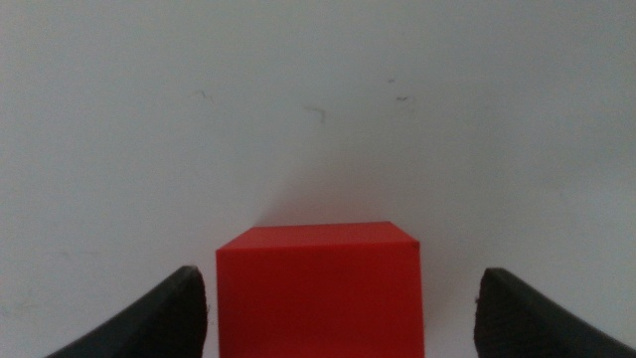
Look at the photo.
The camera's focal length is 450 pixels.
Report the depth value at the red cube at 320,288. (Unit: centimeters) The z-distance from the camera to the red cube at 320,288 is 11.4 cm.
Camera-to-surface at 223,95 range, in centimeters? From where the picture was taken, the surface at 223,95 is about 17.0 cm away.
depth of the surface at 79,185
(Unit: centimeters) The image puts the surface at 79,185 at a depth of 17.1 cm.
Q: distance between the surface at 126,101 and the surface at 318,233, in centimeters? From the surface at 126,101 to the surface at 318,233 it is 9.0 cm.
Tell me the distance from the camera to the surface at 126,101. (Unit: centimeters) Relative to the camera, the surface at 126,101 sits at a depth of 17.1 cm.
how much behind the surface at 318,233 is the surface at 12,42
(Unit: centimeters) Subtracting the depth of the surface at 318,233 from that of the surface at 12,42 gives 2.7 cm.
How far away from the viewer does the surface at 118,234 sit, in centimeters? Looking through the camera, the surface at 118,234 is about 17.1 cm away.
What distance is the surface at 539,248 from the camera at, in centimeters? The camera depth at the surface at 539,248 is 17.0 cm.
